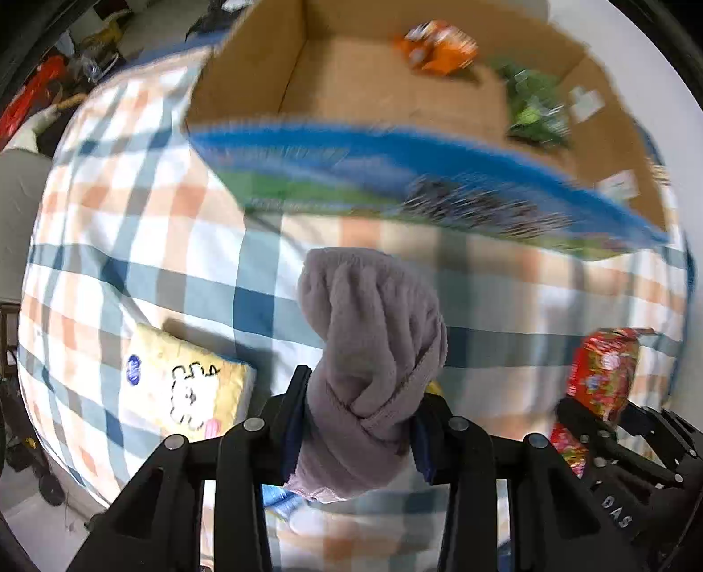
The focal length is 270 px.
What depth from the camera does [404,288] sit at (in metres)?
0.09

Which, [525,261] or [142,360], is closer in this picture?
[142,360]

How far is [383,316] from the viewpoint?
0.09 meters

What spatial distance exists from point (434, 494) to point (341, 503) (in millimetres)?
62

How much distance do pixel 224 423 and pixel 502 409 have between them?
0.571ft

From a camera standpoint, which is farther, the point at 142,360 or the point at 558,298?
the point at 558,298

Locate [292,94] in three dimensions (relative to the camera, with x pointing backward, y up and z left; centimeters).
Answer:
(-15.8, 13.6, 4.2)

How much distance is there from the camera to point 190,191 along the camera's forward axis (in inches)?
5.70

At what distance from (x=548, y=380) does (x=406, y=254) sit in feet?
0.45

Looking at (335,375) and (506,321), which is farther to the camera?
(506,321)

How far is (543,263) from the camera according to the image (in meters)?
0.16

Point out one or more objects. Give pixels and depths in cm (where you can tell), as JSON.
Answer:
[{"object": "orange packet", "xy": [441, 46]}, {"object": "grey plush cloth", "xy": [374, 336], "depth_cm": 8.3}, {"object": "green packet", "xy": [534, 109]}, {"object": "cardboard box", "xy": [245, 86]}, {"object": "yellow tissue pack", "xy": [182, 385], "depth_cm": 13.3}, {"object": "cluttered floor", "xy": [49, 86]}]

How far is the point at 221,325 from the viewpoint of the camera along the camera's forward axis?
139 millimetres

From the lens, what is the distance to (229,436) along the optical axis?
0.215 feet

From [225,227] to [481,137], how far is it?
0.594 feet

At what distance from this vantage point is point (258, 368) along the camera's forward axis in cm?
13.9

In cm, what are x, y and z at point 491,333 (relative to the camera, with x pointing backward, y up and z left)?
(-15.1, -2.8, -8.6)

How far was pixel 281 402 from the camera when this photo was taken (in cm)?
8.5
